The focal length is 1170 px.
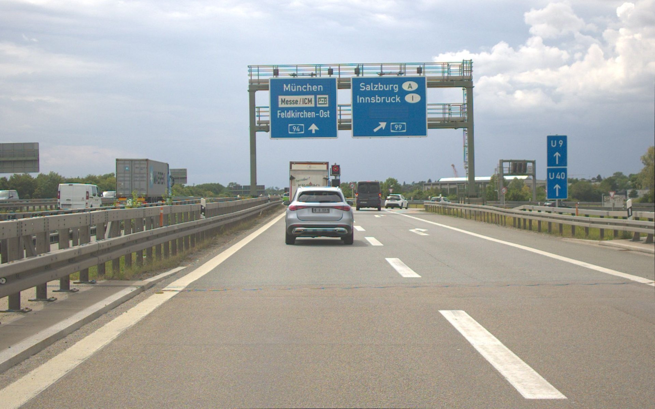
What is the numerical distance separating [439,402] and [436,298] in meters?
7.46

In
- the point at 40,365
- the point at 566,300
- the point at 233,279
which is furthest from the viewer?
the point at 233,279

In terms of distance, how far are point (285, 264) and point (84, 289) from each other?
776 cm

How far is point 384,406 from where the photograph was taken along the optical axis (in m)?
8.18

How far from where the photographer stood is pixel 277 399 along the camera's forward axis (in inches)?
330

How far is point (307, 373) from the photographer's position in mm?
9562

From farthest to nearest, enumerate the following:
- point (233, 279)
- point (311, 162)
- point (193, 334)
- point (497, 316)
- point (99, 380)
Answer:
point (311, 162), point (233, 279), point (497, 316), point (193, 334), point (99, 380)

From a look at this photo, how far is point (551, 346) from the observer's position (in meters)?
11.2

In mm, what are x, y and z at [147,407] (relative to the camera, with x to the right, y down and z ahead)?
(-1230, 1420, 8076)

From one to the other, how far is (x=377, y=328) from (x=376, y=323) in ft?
1.30

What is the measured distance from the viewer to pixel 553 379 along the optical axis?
30.7 ft

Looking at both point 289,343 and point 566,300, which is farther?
point 566,300

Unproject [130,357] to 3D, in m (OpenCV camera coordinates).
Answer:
(-1.75, 1.40, 10.47)

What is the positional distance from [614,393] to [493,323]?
4307 millimetres

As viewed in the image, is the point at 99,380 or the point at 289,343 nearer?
the point at 99,380

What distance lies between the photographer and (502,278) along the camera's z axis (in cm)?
1924

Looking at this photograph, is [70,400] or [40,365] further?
[40,365]

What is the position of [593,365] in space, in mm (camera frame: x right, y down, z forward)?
(2291, 1409, 10009)

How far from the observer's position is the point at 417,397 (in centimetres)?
851

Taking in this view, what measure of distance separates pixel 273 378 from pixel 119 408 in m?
1.62

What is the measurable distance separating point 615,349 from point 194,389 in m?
4.32

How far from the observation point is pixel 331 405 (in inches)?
324

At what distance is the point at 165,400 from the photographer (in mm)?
8314
